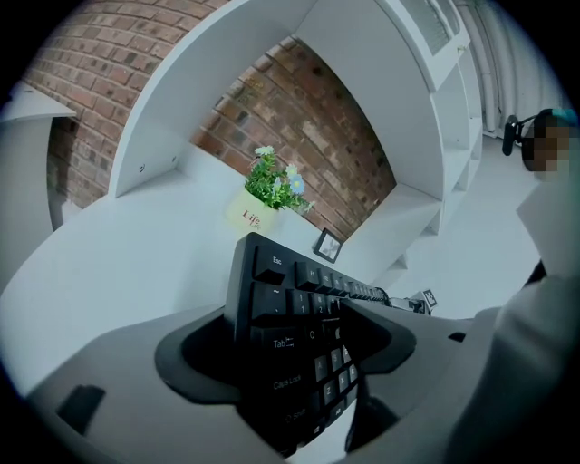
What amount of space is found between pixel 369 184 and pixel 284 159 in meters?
0.42

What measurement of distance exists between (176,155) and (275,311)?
1.177 ft

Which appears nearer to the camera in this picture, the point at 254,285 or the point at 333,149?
the point at 254,285

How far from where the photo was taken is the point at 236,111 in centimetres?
29.6

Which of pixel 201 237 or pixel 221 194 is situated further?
pixel 221 194

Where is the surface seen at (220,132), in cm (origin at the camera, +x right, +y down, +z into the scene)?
(-19.7, -28.2, 31.5)

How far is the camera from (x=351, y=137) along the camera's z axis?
1.404 feet

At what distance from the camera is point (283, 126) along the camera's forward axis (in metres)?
0.36

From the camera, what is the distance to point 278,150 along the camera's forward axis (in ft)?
1.30

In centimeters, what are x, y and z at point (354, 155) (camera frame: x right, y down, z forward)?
(25.7, -30.4, 47.4)

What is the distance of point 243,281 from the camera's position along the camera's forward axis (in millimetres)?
86

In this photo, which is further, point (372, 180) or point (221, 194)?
point (372, 180)

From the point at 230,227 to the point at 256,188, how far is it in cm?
9.5

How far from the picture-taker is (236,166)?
383 millimetres

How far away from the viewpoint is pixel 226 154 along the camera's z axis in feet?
1.16

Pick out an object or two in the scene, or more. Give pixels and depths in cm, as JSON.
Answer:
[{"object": "keyboard", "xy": [290, 299], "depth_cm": 9.6}]

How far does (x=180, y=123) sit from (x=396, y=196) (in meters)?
0.74

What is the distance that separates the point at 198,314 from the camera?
2.84 inches
